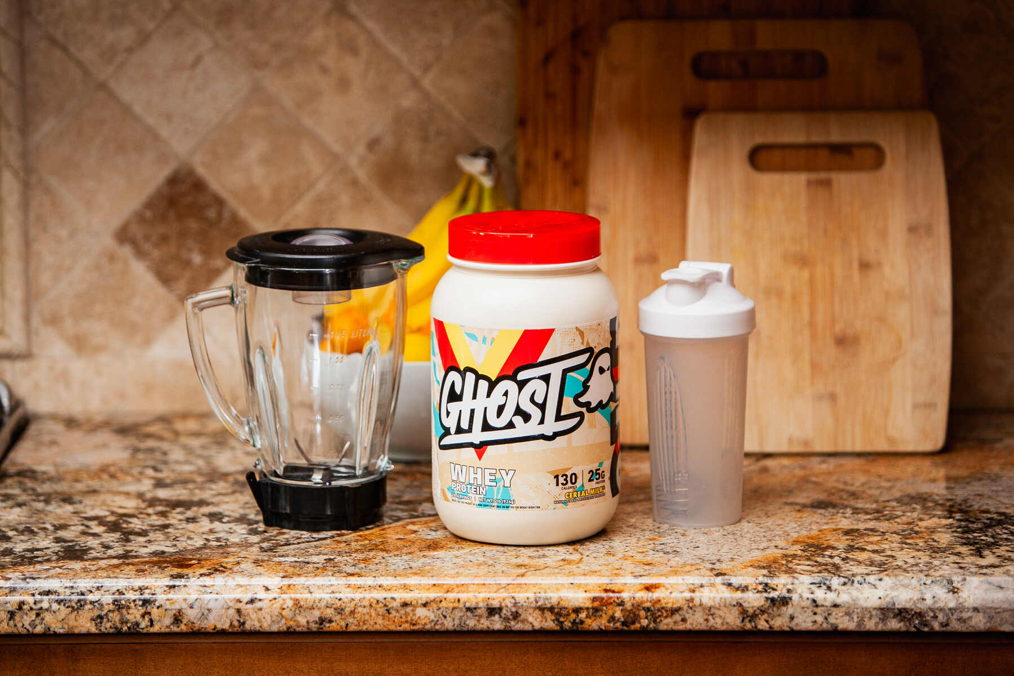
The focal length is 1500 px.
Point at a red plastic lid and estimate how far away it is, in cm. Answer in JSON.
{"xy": [523, 238], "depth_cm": 113.1}
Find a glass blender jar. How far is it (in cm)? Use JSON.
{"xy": [314, 368], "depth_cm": 124.8}
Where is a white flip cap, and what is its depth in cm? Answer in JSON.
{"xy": [697, 304], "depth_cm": 119.1}
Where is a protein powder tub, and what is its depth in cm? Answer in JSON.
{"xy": [525, 381], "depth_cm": 114.4}
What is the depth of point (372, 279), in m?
1.218
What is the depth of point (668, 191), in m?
1.479
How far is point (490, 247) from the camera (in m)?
1.142
